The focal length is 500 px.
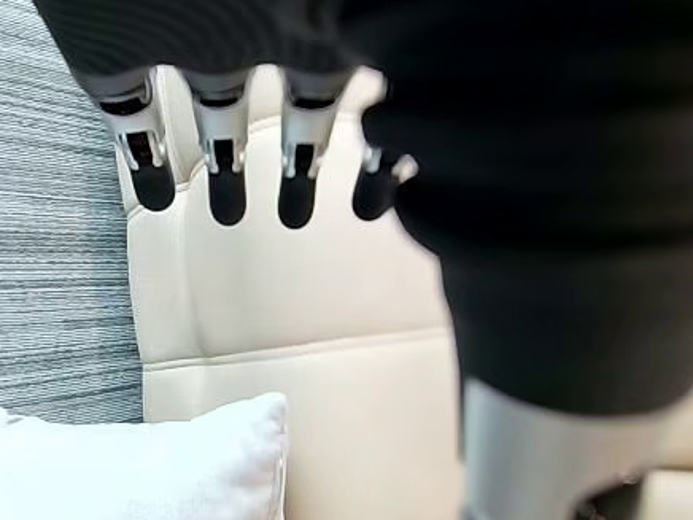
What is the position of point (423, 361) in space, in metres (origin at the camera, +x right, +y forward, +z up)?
(0.064, 0.417, -0.086)

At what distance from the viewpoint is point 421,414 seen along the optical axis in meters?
0.408

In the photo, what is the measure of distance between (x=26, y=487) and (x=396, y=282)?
37.4 cm

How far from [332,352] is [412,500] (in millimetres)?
135

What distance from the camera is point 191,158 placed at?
0.517 meters

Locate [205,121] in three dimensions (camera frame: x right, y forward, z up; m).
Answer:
(-0.042, 0.149, 0.041)

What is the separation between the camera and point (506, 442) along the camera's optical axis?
6.7 centimetres

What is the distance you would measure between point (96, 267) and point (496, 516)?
675 millimetres

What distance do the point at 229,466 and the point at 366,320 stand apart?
152 millimetres

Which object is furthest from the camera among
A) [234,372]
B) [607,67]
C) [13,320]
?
[13,320]

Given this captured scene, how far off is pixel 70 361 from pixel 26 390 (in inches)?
2.33

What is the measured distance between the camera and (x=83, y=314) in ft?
2.034

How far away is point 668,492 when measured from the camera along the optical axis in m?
0.751

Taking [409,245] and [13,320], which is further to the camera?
[13,320]

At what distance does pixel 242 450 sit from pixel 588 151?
325 mm

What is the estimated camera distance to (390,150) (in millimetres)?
71

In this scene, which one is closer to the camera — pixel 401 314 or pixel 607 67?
pixel 607 67

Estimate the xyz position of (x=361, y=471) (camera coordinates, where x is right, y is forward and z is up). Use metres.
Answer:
(0.012, 0.380, -0.165)

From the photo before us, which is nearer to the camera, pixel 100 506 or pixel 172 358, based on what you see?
pixel 100 506

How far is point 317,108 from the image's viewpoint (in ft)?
0.432

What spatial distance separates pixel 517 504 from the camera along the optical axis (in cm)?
6.8

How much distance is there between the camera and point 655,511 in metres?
0.754

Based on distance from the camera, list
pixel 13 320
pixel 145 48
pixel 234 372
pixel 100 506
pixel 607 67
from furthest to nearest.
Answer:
1. pixel 13 320
2. pixel 234 372
3. pixel 100 506
4. pixel 145 48
5. pixel 607 67
